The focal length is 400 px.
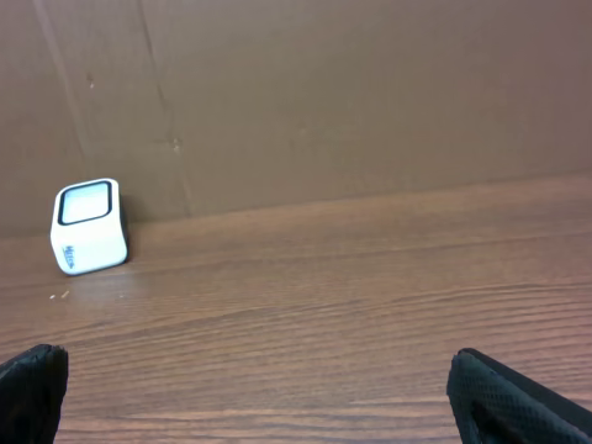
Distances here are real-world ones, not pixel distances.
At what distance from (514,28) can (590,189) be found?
23.9 centimetres

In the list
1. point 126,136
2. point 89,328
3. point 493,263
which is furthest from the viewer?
point 126,136

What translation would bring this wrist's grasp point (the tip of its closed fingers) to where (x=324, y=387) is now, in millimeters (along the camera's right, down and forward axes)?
(31, 94, 220)

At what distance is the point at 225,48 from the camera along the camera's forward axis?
536 millimetres

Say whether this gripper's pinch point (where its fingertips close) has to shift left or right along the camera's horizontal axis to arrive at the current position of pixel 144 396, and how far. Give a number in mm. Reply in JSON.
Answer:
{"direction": "left", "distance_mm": 116}

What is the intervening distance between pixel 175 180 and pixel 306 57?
26.9 centimetres

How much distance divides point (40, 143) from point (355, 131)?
48.5cm

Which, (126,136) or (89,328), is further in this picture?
(126,136)

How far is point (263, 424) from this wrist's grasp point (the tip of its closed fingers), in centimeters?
22.5

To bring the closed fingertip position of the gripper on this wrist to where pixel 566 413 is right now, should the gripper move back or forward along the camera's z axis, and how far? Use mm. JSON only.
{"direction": "back", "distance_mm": 27}

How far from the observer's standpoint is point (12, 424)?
0.240 ft

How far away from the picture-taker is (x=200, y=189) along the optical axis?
627 mm

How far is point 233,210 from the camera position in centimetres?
64.4

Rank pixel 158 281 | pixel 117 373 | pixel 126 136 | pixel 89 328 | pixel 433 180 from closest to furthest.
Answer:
pixel 117 373 → pixel 89 328 → pixel 158 281 → pixel 126 136 → pixel 433 180

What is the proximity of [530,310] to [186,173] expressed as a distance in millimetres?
475

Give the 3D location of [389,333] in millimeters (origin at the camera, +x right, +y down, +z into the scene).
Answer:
(81, 98, 362)

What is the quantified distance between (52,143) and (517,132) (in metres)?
0.696

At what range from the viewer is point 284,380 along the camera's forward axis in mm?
323

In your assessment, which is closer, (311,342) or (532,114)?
(311,342)

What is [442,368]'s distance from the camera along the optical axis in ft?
1.062

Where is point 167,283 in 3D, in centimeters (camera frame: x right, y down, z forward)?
(-15.6, 7.4, 47.1)

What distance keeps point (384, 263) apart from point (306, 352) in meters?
0.159

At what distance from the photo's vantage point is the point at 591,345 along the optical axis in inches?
13.07

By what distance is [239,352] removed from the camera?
356 millimetres

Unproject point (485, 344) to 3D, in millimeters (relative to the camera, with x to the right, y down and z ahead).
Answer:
(154, 100, 342)

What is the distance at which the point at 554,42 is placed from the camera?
55.0cm

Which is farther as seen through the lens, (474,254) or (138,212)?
(138,212)
